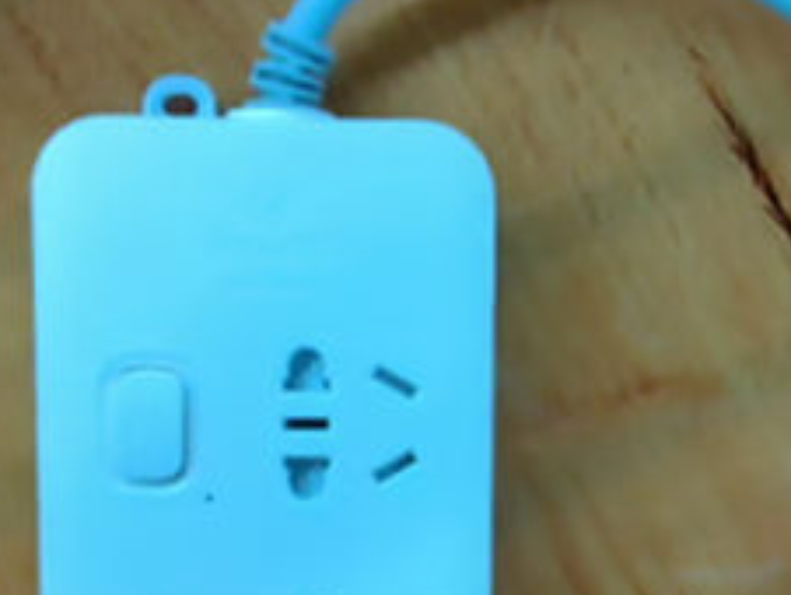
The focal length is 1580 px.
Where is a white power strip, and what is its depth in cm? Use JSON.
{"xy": [264, 239], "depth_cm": 25.1}
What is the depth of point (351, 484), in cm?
25.6
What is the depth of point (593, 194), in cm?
28.1
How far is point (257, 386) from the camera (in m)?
0.254
